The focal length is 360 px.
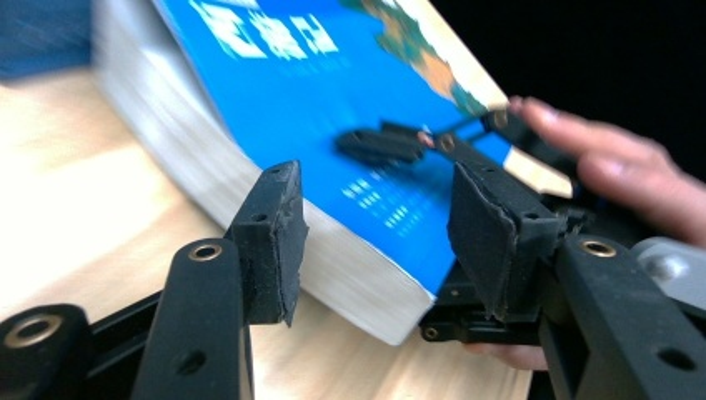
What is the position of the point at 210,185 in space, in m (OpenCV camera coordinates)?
(-0.059, -0.006, 0.150)

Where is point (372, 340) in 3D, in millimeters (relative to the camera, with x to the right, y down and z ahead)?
(9, 70, 179)

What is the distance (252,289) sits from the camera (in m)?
0.080

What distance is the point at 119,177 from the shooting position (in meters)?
0.145

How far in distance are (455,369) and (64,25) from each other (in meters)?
0.243

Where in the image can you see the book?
[275,92]

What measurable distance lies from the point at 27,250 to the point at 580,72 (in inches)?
25.91

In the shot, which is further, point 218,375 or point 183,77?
point 183,77

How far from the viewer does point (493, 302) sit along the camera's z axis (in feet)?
0.278

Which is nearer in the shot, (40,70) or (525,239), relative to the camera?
(525,239)

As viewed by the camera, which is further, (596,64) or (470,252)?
(596,64)

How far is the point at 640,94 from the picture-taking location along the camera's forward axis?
1.684 ft

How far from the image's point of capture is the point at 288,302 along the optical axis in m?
0.088

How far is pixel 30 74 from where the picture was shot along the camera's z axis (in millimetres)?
142

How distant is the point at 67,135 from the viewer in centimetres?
14.0

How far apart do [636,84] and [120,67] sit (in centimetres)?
62.8

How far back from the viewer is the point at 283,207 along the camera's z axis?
0.087 meters

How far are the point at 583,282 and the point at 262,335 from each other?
124 millimetres
